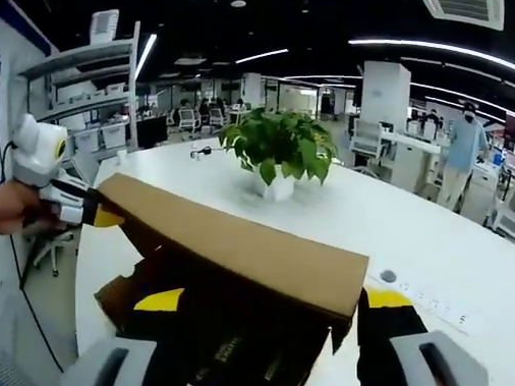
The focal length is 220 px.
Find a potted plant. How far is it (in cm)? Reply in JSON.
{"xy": [285, 146], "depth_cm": 58.9}
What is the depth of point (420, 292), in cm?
33.9
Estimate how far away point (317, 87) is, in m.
5.651
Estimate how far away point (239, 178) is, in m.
0.886
